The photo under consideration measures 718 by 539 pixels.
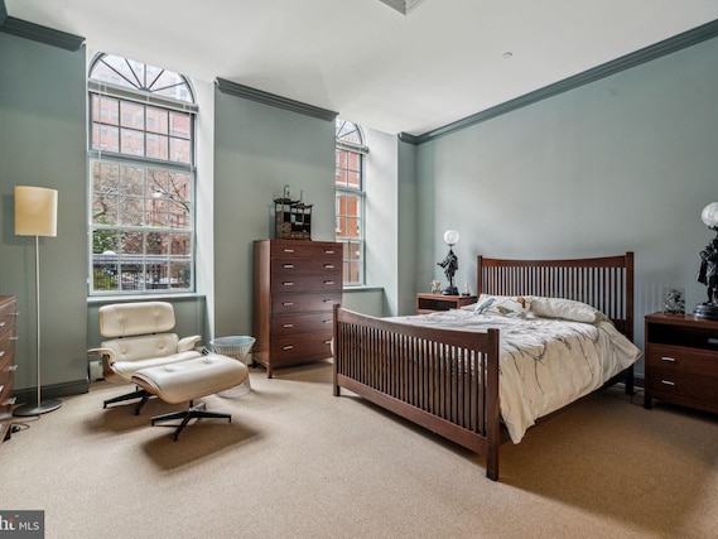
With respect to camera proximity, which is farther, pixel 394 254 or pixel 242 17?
pixel 394 254

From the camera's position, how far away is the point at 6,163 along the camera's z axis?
310 centimetres

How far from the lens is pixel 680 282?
3271 mm

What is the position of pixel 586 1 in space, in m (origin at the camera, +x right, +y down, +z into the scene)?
(1.67, -1.96, 2.76)

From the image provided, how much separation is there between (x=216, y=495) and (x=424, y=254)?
14.4ft

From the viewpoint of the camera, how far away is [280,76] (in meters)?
3.98

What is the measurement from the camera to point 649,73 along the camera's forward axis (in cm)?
344

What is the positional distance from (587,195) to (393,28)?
252cm

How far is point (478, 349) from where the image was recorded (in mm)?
2108

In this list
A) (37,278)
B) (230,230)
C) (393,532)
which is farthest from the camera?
(230,230)

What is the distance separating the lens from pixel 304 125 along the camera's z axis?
15.6ft

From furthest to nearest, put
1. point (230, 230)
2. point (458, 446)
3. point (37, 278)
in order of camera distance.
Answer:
1. point (230, 230)
2. point (37, 278)
3. point (458, 446)

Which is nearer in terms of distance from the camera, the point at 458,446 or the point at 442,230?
the point at 458,446

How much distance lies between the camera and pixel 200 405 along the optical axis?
2.93 m

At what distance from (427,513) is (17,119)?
4.18 metres

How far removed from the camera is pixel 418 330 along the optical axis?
8.28ft

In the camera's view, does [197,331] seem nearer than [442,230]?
Yes

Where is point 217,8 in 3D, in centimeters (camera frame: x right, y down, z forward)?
(-108, -200, 289)

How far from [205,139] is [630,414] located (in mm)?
4846

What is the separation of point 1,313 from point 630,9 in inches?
187

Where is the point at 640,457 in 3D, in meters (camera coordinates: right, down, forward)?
(1.70, 1.14, 2.27)

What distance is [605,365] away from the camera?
302 cm

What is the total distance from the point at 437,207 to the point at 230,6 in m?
3.53
